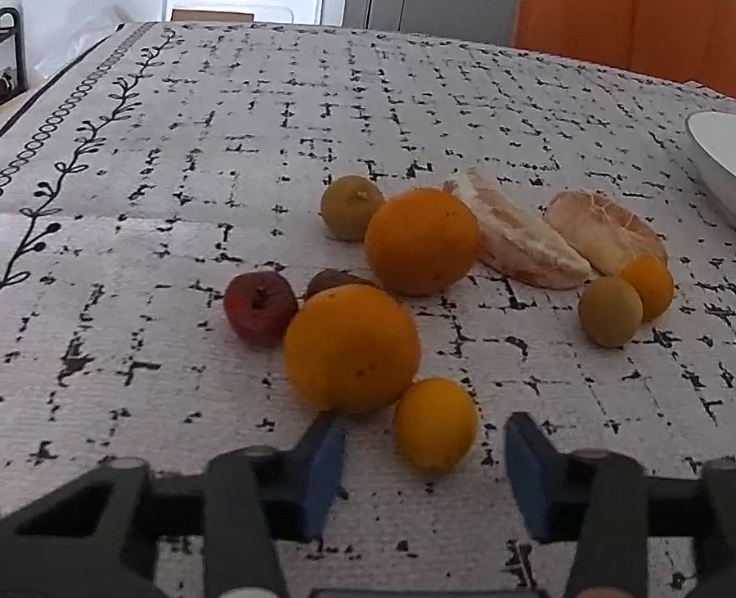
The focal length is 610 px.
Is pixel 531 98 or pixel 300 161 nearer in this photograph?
pixel 300 161

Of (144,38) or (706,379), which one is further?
(144,38)

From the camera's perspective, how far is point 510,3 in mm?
1620

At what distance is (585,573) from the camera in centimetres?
6.5

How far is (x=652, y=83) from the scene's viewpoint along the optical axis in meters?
0.55

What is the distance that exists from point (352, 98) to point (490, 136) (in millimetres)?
94

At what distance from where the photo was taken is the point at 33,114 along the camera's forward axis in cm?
32.1

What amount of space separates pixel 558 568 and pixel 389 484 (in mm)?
52

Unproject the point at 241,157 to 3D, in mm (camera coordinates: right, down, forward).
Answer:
(-62, -68, 287)

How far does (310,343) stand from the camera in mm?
167

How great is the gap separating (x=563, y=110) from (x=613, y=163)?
85 millimetres

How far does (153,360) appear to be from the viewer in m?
0.18

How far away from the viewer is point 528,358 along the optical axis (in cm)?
21.1

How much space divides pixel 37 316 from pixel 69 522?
0.13m

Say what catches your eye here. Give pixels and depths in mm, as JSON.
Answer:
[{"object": "patterned tablecloth", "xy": [596, 128], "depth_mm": 390}]

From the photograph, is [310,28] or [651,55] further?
[651,55]

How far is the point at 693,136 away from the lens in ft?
1.05

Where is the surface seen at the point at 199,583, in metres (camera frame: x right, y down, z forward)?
(-0.042, 0.068, 0.131)
